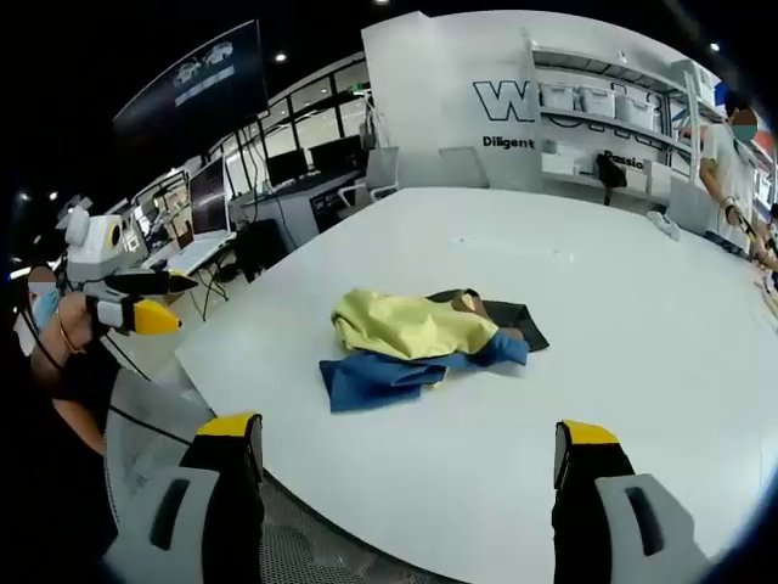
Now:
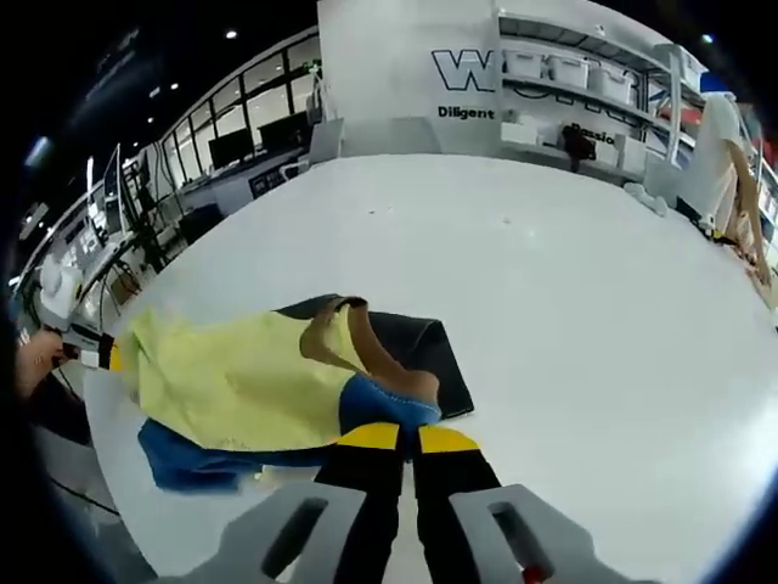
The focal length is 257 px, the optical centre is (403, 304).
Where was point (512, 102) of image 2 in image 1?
[550, 132]
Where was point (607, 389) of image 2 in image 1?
[616, 343]
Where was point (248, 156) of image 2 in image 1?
[302, 175]
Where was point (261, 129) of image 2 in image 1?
[312, 150]
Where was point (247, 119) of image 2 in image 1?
[297, 140]
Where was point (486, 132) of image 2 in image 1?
[528, 161]
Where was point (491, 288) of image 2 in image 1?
[549, 291]
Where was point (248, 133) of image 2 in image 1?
[301, 154]
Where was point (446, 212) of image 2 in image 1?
[514, 242]
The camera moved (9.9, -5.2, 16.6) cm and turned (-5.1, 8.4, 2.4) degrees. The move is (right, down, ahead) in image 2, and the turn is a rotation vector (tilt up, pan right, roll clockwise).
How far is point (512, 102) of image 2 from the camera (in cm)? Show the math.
Match in image 1: (550, 132)
Lens distortion: too large to triangulate
Depth ≈ 162.4 cm
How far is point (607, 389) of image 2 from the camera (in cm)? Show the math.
Match in image 1: (616, 343)
Lens distortion: too large to triangulate
Depth ≈ 15.1 cm
